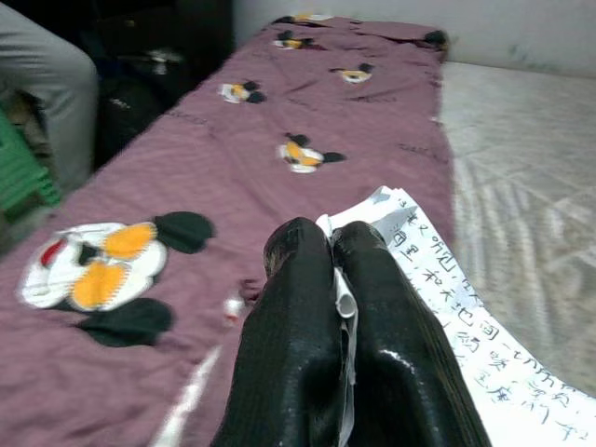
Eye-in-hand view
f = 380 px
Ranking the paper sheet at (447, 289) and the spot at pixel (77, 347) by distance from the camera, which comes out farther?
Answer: The spot at pixel (77, 347)
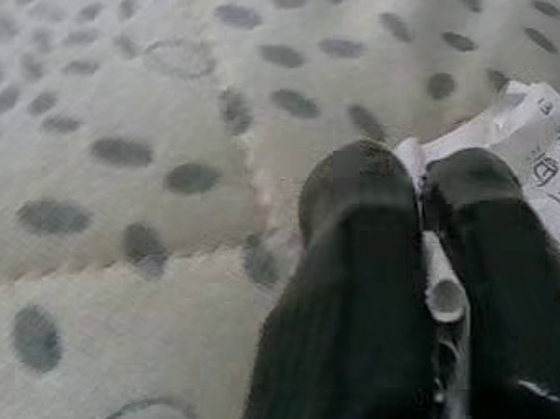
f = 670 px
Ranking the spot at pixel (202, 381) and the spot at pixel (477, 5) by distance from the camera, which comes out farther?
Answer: The spot at pixel (477, 5)
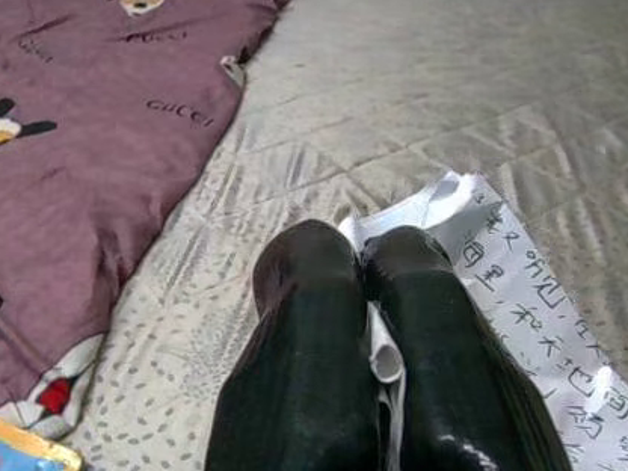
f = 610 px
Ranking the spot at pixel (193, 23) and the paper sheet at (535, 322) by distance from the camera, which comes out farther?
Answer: The spot at pixel (193, 23)
